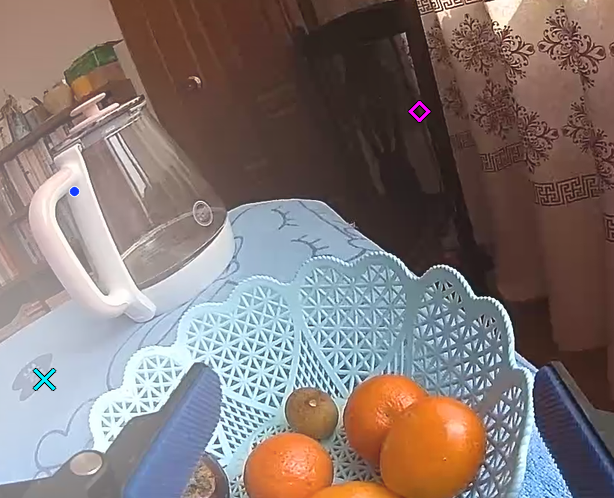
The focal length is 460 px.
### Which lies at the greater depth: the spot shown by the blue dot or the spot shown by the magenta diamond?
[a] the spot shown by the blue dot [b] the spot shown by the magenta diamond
b

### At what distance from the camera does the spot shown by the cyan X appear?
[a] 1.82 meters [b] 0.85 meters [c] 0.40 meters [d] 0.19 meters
c

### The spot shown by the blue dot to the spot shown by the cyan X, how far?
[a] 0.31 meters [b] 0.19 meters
b

